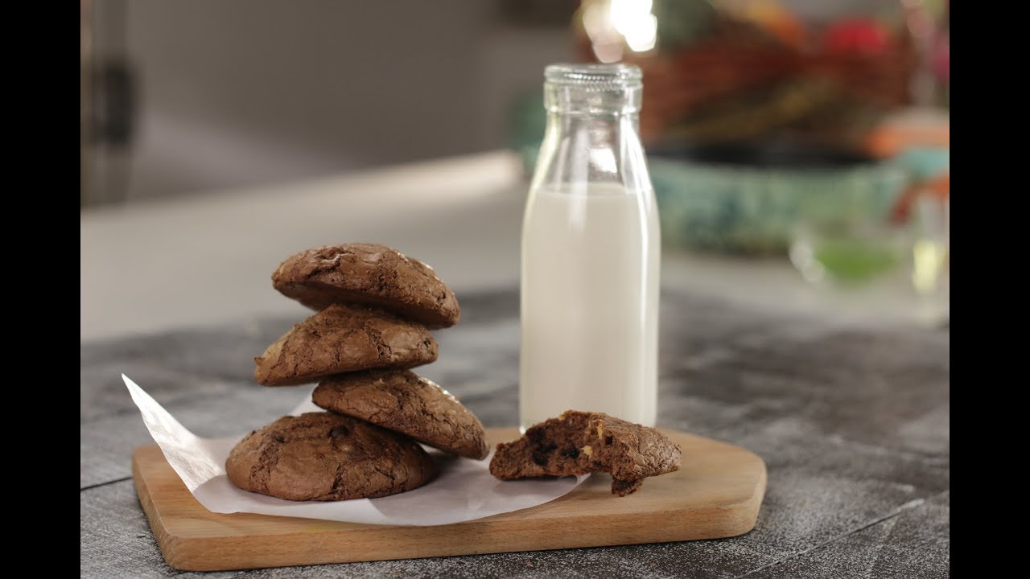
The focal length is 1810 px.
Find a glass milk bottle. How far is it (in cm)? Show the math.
Pixel: (591, 252)
Opposite edges: (587, 410), (593, 67)
Apparent size = √((593 - 587)² + (410 - 67)²) = 343 px
Real size ≈ 15.1 cm
Depth = focal length × real size / apparent size = 1810 × 15.1 / 343 = 79.7 cm
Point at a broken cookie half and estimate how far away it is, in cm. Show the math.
Pixel: (587, 451)
Opposite edges: (496, 449), (682, 455)
Apparent size = √((682 - 496)² + (455 - 449)²) = 186 px
Real size ≈ 7.6 cm
Depth = focal length × real size / apparent size = 1810 × 7.6 / 186 = 74.0 cm
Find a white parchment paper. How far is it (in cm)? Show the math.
Pixel: (410, 506)
Opposite edges: (167, 457), (570, 490)
Apparent size = √((570 - 167)² + (490 - 457)²) = 404 px
Real size ≈ 16.5 cm
Depth = focal length × real size / apparent size = 1810 × 16.5 / 404 = 73.9 cm
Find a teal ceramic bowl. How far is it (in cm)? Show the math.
Pixel: (764, 195)
Opposite edges: (658, 205), (904, 184)
Apparent size = √((904 - 658)² + (205 - 184)²) = 247 px
Real size ≈ 20.1 cm
Depth = focal length × real size / apparent size = 1810 × 20.1 / 247 = 147.3 cm
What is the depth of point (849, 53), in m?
1.651
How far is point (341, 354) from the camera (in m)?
0.698
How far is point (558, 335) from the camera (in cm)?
79.8
